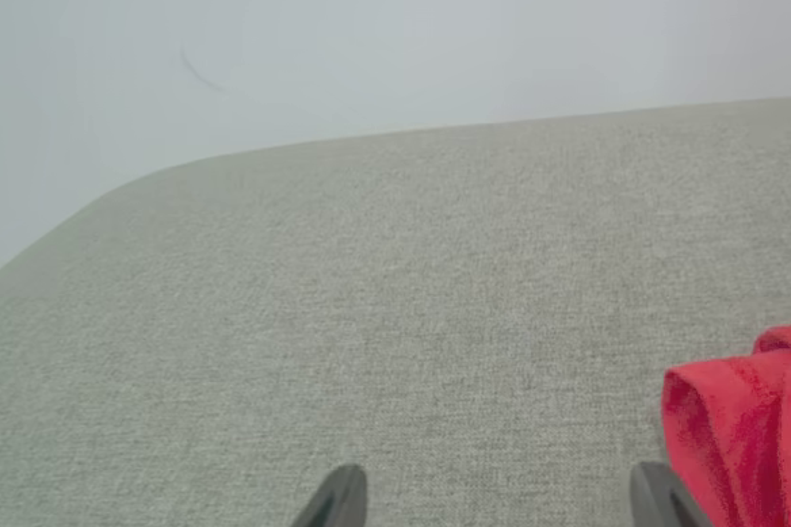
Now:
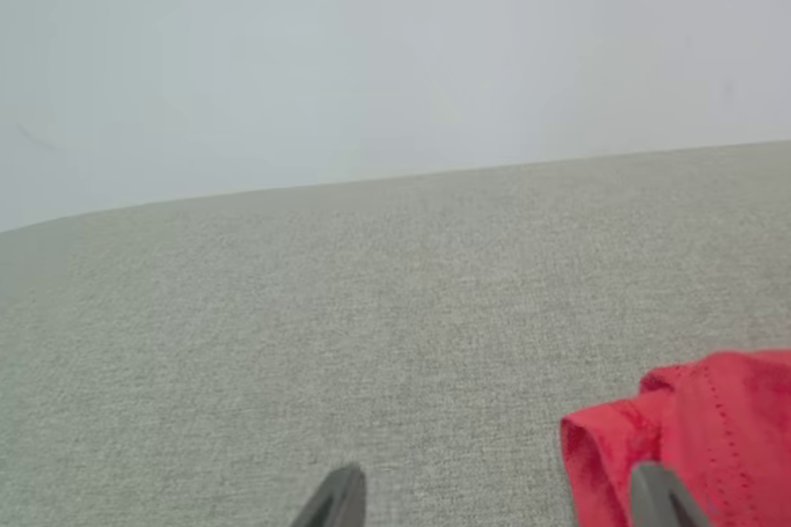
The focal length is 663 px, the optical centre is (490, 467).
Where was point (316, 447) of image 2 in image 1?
[523, 376]
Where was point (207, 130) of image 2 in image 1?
[359, 71]
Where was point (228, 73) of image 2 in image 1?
[384, 11]
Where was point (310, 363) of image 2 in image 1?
[510, 292]
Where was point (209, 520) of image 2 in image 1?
[426, 438]
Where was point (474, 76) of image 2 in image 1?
[636, 13]
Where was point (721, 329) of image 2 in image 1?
out of view
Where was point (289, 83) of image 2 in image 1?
[444, 21]
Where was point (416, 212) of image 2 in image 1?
[595, 147]
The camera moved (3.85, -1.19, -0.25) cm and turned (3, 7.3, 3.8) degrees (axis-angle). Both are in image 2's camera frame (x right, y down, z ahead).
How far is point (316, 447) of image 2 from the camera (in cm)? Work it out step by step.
Match in image 1: (523, 376)
Lens distortion: small
Corrected for the turn = (523, 376) rotated by (-3, -7.3, -3.8) degrees = (434, 412)
Parallax in x = 434 - 316 = 118 px
Pixels from centre = 434 - 490 = -56 px
Depth = (focal length * move right - pixels from centre * move ahead) / parallax = (663 * 3.85 - (-56) * (-0.25)) / 118 = (2552.55 - 14) / 118 = 2538.55 / 118 = 21.5 cm
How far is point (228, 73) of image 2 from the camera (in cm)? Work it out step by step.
Match in image 1: (384, 11)
Lens distortion: too large to triangulate
Estimated depth ~ 54.0 cm
